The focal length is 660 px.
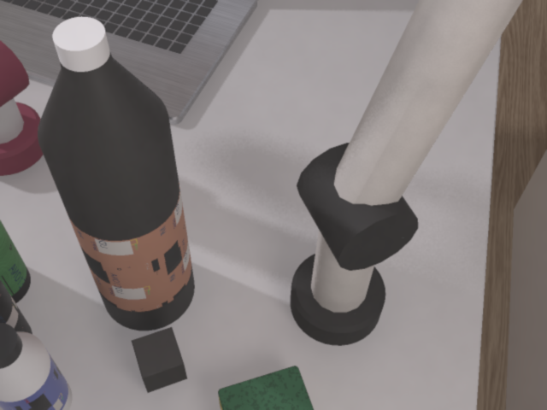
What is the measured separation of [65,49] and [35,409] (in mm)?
295

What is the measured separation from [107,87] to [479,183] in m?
0.459

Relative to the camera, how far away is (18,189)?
2.316 feet

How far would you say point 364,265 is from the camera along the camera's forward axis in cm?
50.3

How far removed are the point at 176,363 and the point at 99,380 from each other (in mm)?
80

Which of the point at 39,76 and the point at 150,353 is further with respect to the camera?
the point at 39,76

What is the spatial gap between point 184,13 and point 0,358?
536 millimetres

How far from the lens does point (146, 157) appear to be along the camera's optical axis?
434mm

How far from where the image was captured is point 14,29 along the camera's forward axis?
32.90 inches

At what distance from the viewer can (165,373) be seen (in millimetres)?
561

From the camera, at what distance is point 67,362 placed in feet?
1.953

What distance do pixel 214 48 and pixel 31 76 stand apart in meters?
0.222

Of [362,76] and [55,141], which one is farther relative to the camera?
[362,76]

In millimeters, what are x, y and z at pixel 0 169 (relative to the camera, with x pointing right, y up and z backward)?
(-289, 37, -702)

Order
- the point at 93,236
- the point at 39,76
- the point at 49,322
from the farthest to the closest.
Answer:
1. the point at 39,76
2. the point at 49,322
3. the point at 93,236

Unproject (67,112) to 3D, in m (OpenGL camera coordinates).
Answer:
(-0.127, 0.057, -0.410)

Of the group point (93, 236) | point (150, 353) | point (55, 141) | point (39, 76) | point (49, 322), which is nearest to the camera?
point (55, 141)

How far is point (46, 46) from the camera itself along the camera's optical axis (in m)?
0.819

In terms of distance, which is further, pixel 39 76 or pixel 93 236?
pixel 39 76

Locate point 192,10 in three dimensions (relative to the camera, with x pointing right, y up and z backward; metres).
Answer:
(-0.105, 0.252, -0.863)

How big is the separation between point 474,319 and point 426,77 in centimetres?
32.1

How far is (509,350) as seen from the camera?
4.394 ft

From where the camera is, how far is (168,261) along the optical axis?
541 mm
